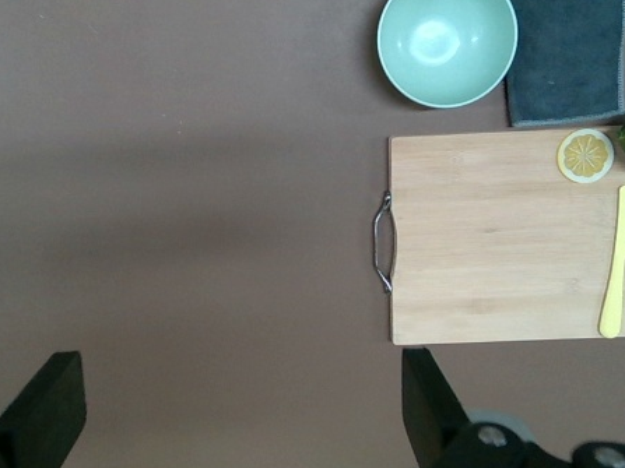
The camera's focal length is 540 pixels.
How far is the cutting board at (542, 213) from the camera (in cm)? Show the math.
True span ≈ 23.7 cm
Opposite edges: (540, 130), (547, 339)
Apparent span = √((547 − 540)² + (339 − 130)²) = 209 px
Distance = focal length × true span ÷ apparent span = 540 × 23.7 ÷ 209 = 61.2 cm
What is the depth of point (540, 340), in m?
0.608
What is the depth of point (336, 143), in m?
0.583
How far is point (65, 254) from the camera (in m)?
0.608
